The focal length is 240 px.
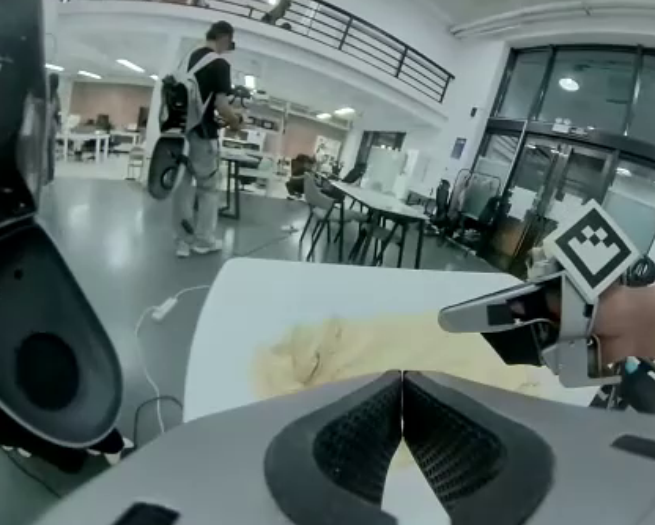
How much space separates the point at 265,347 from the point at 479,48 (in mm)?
6648

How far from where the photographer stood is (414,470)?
0.206m

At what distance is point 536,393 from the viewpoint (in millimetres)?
295

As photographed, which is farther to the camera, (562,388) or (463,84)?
(463,84)

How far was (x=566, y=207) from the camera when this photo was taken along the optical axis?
240.3cm

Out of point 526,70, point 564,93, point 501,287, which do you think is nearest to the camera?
point 501,287

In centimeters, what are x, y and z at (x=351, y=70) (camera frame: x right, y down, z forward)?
(23.6, -358.9, 375.1)

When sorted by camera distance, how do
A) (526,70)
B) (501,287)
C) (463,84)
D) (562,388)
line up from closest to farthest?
(562,388) < (501,287) < (526,70) < (463,84)

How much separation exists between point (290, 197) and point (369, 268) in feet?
14.311

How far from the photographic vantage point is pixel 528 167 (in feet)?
9.825

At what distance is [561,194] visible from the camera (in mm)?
2468

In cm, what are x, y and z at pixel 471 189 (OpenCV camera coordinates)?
(273.0, -144.1, 390.8)

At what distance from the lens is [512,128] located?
3.183 meters

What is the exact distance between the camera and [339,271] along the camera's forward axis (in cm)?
64.0

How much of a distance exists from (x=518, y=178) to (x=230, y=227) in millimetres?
4636

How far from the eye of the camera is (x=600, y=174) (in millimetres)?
1846

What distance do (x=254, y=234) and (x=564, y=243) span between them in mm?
2872

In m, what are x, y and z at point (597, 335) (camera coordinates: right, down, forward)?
(0.223, 0.069, 0.115)

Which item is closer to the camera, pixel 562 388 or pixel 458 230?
pixel 562 388

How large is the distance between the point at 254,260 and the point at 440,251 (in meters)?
3.843

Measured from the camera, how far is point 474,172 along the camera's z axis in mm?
4097

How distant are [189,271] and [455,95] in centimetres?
596.4
